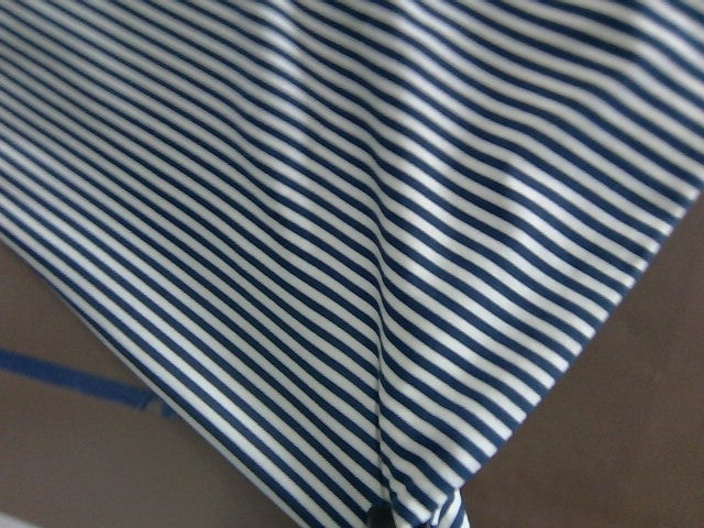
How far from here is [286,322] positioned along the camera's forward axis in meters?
0.201

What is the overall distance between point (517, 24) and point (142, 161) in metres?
0.167

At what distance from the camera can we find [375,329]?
0.193 m

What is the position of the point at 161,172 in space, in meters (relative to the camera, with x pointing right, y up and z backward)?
(-0.085, 0.040, -0.225)

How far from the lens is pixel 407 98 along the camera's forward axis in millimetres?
194

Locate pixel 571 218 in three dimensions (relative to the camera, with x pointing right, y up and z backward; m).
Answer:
(0.079, 0.016, -0.185)

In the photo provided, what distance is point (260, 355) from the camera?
0.656 feet

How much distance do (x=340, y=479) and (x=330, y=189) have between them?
10.9cm

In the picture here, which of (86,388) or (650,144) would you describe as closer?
(650,144)

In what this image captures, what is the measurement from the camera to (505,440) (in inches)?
6.84

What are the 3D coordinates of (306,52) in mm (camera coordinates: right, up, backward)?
(-20, 87, -211)

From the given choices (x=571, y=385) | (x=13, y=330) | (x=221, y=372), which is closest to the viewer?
(x=571, y=385)

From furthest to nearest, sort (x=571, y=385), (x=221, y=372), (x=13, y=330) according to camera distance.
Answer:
1. (x=13, y=330)
2. (x=221, y=372)
3. (x=571, y=385)

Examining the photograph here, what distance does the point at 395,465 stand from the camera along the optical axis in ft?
0.555

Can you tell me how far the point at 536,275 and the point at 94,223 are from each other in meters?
0.187

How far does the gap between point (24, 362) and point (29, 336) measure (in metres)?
0.012

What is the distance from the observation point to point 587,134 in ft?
0.610

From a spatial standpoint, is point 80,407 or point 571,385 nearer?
point 571,385

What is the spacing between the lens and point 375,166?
0.198 metres

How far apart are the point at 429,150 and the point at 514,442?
0.362 feet

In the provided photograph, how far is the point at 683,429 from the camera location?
0.176m

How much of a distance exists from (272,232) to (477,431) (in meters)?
0.108

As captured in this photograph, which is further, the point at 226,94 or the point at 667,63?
the point at 226,94
